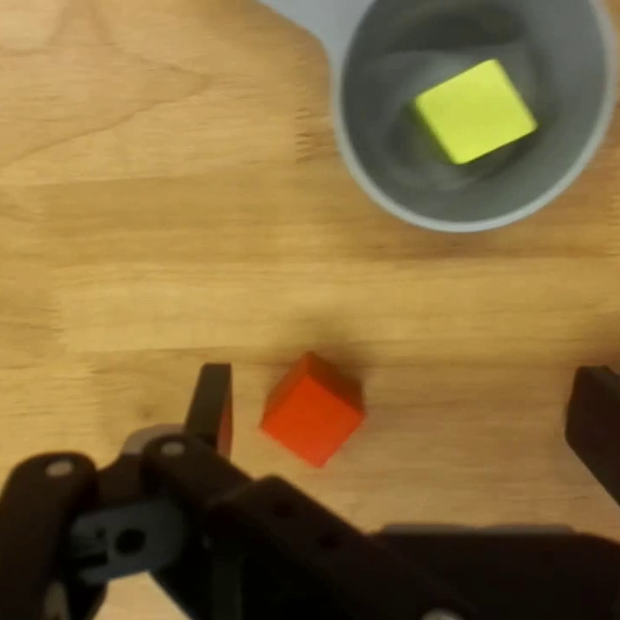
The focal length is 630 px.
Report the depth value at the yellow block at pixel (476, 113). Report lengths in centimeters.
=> 21.7 cm, roughly.
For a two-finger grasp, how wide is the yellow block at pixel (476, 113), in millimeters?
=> 31 mm or so.
